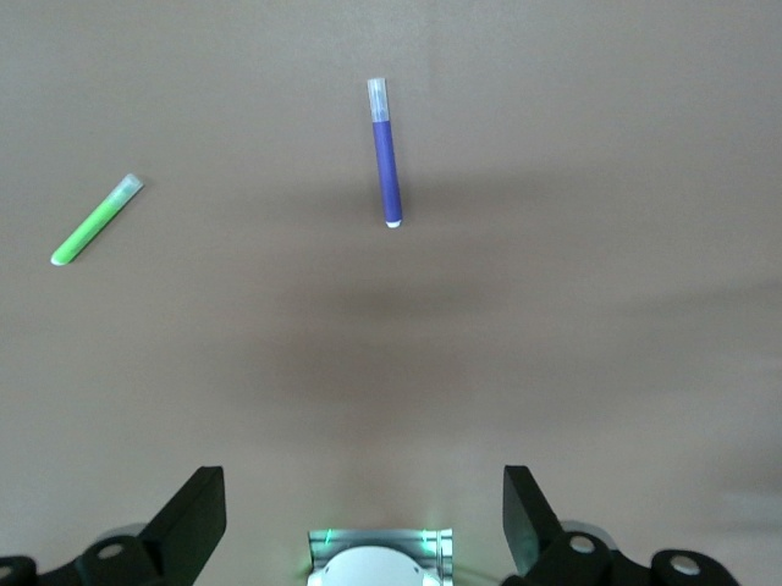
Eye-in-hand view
<question>The green pen at column 131, row 183 would vanish from the frame earliest under a pan in which direction, left or right?
[A] right
[B] left</question>
<answer>A</answer>
<question>A speaker who always confuses left and right asks for 'the left one' of the purple pen at column 379, row 100 and the green pen at column 131, row 183 in this picture. Which do they actually want, the green pen at column 131, row 183 or the purple pen at column 379, row 100?
[A] the green pen
[B] the purple pen</question>
<answer>B</answer>
